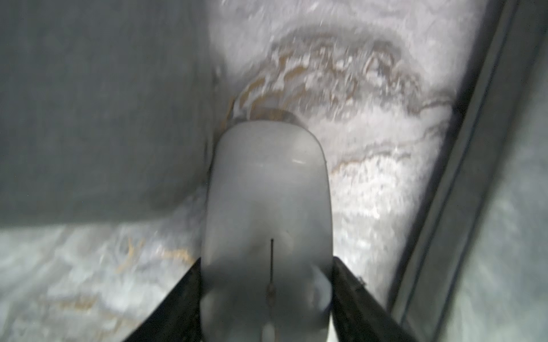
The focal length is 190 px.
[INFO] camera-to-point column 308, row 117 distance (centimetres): 10.8
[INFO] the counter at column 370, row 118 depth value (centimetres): 11.3
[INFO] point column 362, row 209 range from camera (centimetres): 11.8
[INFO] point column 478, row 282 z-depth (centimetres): 10.1
